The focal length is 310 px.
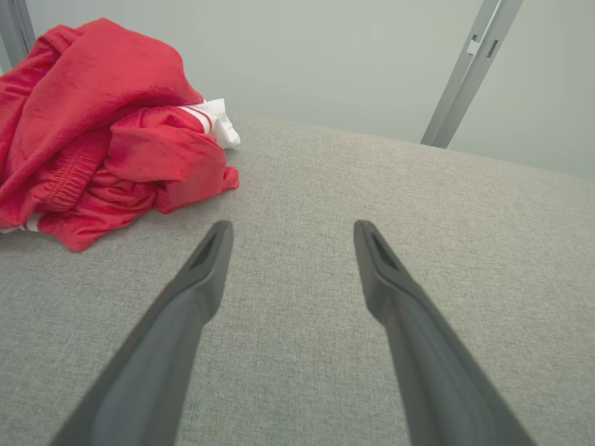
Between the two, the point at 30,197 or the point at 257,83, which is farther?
the point at 257,83

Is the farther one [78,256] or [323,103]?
[323,103]

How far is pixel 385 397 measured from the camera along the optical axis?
18.9 cm

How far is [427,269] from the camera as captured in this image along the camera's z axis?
262 mm

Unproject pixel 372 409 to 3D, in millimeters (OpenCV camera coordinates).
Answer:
(44, 111, 184)

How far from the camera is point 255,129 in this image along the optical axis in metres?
0.41

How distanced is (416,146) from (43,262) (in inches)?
18.93

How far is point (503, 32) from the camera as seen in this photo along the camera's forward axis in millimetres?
622

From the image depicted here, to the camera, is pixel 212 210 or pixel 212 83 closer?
pixel 212 210

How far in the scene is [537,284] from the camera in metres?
0.27

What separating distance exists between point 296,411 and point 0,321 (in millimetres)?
194

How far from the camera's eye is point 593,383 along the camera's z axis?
214mm

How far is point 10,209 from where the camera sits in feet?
0.62

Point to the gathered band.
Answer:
(66, 186)

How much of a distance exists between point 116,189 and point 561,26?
2.870ft

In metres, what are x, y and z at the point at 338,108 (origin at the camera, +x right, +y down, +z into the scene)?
(0.101, -0.282, 0.737)

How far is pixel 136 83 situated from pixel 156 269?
0.446 feet

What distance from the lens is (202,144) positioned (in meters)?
0.20
